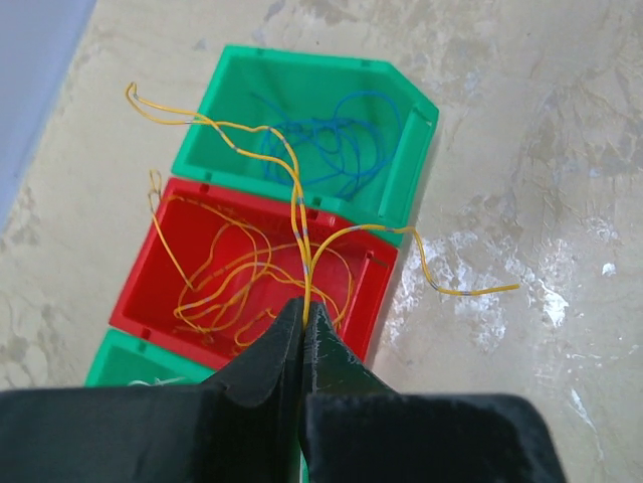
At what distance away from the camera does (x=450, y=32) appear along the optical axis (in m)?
0.37

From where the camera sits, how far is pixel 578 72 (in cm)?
32.9

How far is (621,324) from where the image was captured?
0.28 m

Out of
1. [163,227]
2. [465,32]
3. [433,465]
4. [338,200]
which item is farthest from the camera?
[465,32]

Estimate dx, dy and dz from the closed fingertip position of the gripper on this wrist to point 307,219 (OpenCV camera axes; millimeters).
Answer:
(-5, -41, 117)

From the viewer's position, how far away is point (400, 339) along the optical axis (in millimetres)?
308

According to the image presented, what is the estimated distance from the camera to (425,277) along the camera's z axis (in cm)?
31.6

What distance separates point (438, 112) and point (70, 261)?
0.39m

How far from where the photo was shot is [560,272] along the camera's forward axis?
294 mm

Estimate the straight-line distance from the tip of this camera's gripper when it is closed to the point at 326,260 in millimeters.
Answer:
187

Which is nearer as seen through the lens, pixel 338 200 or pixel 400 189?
pixel 338 200

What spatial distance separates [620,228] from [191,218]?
0.33 m

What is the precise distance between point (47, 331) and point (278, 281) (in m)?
0.25

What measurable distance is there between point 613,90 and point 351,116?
0.22 meters

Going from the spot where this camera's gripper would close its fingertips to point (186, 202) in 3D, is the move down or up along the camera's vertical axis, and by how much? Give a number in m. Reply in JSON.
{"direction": "up", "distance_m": 0.058}

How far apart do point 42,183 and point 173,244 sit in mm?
249

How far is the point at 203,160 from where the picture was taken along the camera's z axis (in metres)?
0.32

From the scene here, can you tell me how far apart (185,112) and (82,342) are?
253mm

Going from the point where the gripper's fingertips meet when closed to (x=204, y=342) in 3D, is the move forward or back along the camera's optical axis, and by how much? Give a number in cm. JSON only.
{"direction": "forward", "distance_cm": 14.8}

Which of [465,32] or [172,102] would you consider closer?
[465,32]

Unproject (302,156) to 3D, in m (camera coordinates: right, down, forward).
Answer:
(-0.023, -0.083, 0.368)

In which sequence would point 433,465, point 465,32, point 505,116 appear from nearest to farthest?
1. point 433,465
2. point 505,116
3. point 465,32

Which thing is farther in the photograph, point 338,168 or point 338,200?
point 338,168

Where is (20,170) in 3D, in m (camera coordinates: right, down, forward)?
(-0.361, -0.087, 0.455)

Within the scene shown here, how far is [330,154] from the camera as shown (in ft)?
1.19

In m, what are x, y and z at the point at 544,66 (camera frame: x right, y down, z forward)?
(0.188, -0.155, 0.337)

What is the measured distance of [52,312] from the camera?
39.2 cm
